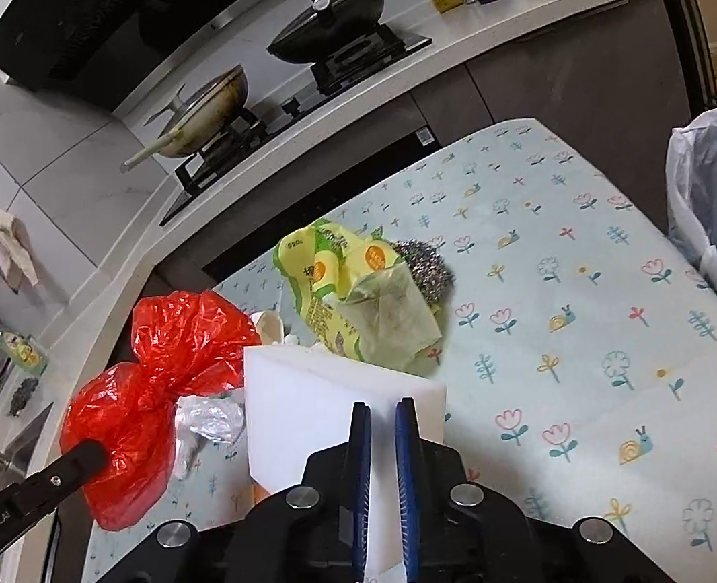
The camera is separated from the spot at (266, 285) by 51.8 centimeters.
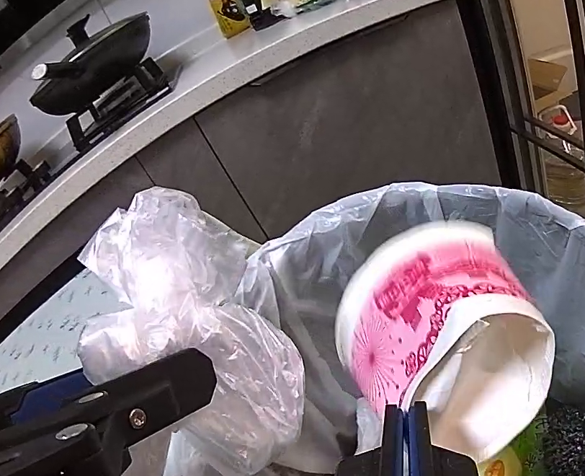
The camera is separated from the spot at (96, 375) by 12.8 centimeters.
